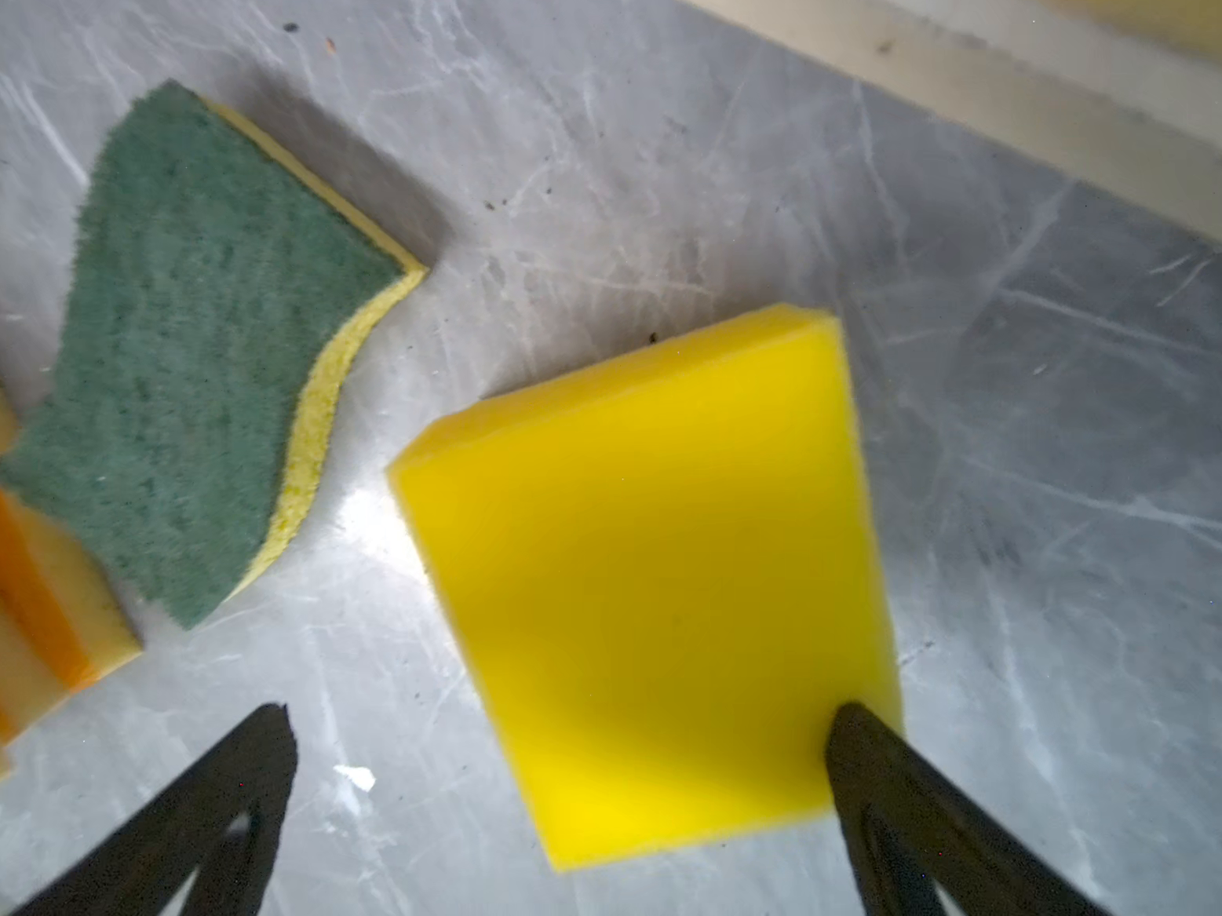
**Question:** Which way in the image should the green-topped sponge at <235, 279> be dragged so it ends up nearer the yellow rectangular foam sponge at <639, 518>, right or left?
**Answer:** Right.

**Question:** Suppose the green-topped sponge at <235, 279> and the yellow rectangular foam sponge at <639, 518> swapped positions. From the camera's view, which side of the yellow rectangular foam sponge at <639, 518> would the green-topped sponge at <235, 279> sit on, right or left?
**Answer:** Right.

